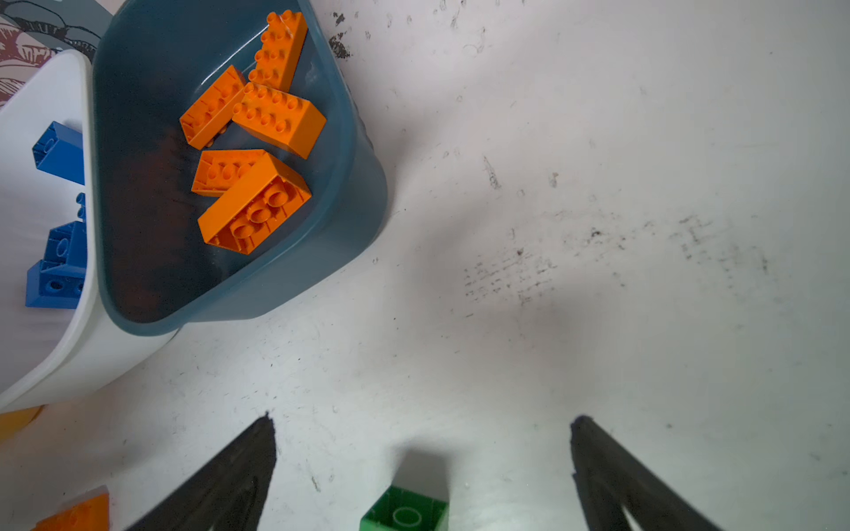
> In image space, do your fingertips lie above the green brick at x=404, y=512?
Yes
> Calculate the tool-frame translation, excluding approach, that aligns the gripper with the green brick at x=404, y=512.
Left by 0.008 metres and down by 0.072 metres
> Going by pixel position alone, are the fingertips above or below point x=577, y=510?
Above
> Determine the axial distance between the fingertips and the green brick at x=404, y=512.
Around 0.013 metres
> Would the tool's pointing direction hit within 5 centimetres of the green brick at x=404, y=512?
No
